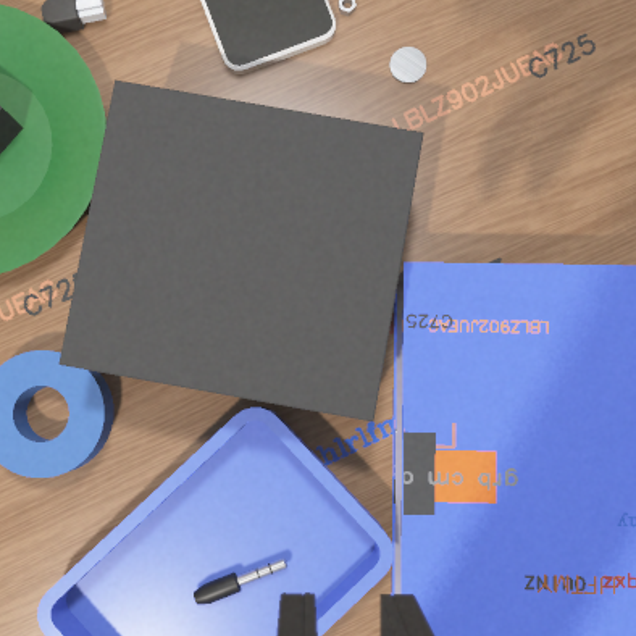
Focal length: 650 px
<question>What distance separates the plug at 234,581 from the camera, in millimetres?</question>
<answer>351 millimetres</answer>
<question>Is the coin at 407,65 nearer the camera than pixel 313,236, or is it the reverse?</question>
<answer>pixel 313,236</answer>
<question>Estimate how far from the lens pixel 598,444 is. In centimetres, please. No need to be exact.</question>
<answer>35 centimetres</answer>
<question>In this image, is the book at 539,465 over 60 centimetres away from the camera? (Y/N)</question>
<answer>N</answer>
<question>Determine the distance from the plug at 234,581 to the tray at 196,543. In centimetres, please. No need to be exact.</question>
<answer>3 centimetres</answer>
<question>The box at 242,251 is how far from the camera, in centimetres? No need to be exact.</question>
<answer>32 centimetres</answer>
